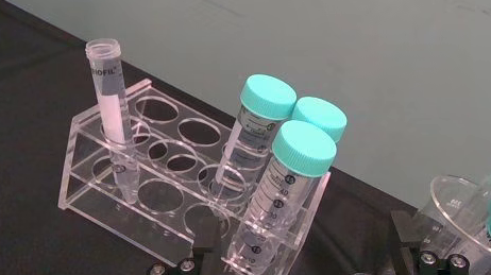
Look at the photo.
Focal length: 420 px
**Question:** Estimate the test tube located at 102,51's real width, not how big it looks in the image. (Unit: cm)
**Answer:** 1.5 centimeters, roughly.

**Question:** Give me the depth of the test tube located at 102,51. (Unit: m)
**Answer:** I'd estimate 0.236 meters.

